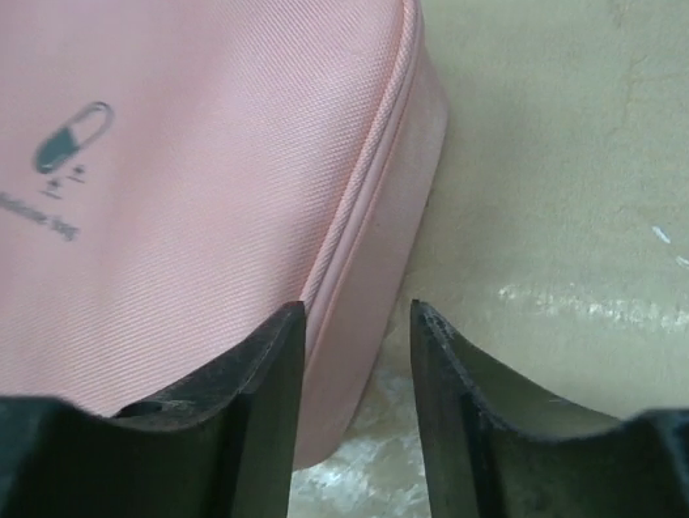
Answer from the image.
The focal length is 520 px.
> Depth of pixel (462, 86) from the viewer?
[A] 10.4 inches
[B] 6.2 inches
[A] 10.4 inches
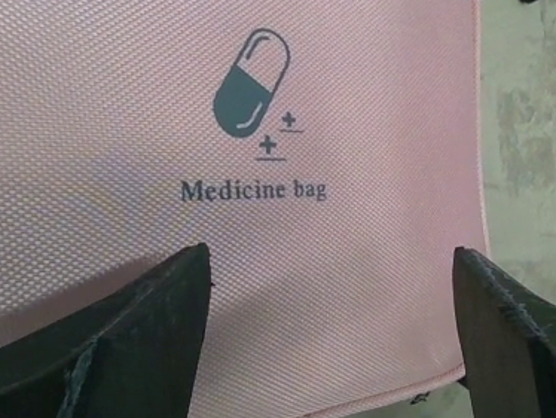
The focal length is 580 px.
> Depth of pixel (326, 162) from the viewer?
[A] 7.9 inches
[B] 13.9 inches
[A] 7.9 inches
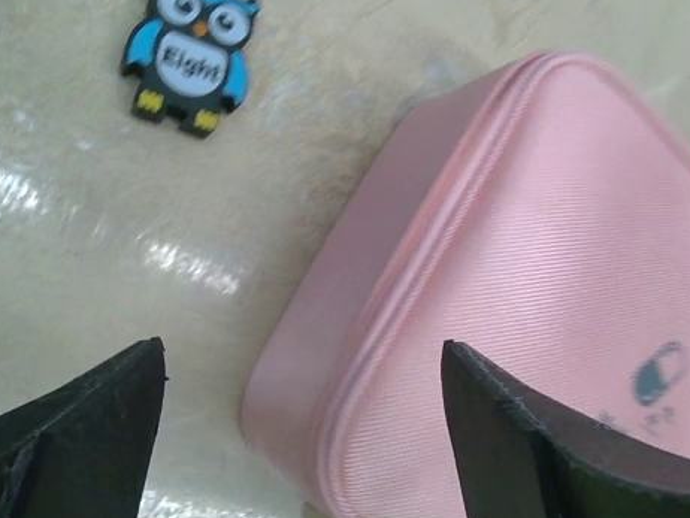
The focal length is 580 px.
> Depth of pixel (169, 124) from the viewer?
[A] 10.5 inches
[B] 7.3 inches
[A] 10.5 inches
